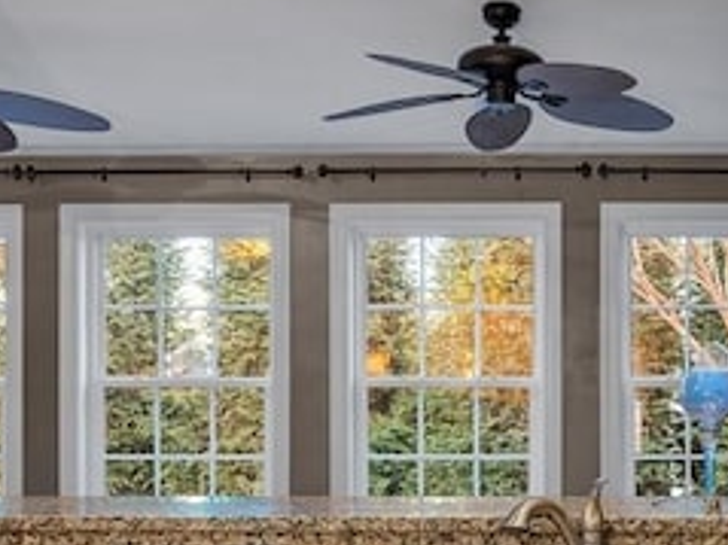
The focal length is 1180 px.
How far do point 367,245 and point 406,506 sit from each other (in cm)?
330

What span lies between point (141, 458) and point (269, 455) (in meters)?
0.61

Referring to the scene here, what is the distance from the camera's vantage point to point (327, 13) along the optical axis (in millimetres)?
4064

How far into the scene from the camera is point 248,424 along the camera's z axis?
5.62 metres

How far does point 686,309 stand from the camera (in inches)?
206

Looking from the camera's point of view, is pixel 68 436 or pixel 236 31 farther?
pixel 68 436

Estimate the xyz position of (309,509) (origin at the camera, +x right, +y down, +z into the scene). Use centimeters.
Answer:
(-10, 46, 233)

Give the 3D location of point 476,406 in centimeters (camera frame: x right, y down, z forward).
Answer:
(52, 62, 543)

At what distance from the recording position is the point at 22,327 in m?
5.77

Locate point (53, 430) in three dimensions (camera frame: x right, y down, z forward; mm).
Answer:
(-1382, 738, 5706)

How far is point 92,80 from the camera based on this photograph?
484 centimetres

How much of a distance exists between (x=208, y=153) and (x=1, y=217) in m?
1.00

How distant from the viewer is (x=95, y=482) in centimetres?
574

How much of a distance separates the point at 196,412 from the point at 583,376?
1796mm

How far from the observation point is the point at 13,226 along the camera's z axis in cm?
583

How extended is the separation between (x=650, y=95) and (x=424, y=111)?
0.92 m

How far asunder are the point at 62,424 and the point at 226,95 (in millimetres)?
1771

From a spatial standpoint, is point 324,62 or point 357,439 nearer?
point 324,62

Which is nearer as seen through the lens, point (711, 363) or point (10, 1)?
point (10, 1)

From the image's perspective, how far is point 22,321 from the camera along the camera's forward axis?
5.77 m

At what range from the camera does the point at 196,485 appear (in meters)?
5.65
